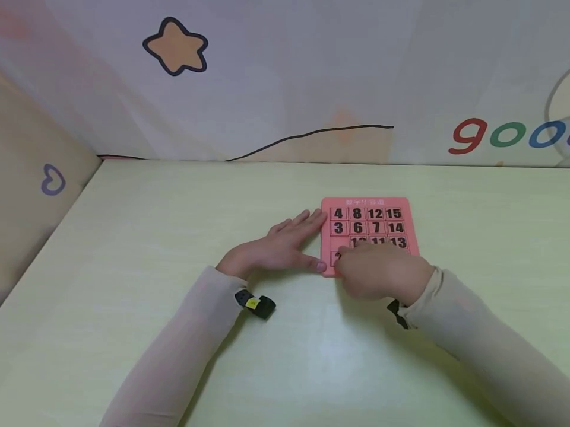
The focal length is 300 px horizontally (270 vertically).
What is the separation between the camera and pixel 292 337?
0.416 m

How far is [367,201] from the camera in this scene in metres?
0.531

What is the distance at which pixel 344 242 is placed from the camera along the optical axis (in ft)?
1.595

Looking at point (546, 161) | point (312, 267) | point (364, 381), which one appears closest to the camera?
point (364, 381)

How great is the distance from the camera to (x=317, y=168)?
2.019 ft

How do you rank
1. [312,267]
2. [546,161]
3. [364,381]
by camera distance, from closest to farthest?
[364,381]
[312,267]
[546,161]

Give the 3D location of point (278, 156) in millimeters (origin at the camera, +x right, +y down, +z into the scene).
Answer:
(-12, -131, 628)

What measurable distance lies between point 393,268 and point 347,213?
8.65 inches

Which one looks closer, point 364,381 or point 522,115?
point 364,381

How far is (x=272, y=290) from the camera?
18.07 inches

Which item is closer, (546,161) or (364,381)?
(364,381)

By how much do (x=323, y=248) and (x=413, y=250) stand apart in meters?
0.142

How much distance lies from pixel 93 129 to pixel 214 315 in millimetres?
546

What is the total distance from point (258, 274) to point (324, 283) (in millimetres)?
101

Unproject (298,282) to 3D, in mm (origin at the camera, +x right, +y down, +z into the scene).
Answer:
(21, 117, 460)

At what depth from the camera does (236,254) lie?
16.43 inches

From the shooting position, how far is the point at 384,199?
530mm

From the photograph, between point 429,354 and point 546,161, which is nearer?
point 429,354

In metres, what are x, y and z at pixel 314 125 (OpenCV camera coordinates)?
(0.055, -0.183, 0.568)

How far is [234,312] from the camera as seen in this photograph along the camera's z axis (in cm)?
39.2

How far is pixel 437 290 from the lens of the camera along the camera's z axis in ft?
0.916

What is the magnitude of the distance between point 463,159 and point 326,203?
0.287 meters

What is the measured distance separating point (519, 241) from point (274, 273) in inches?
15.34
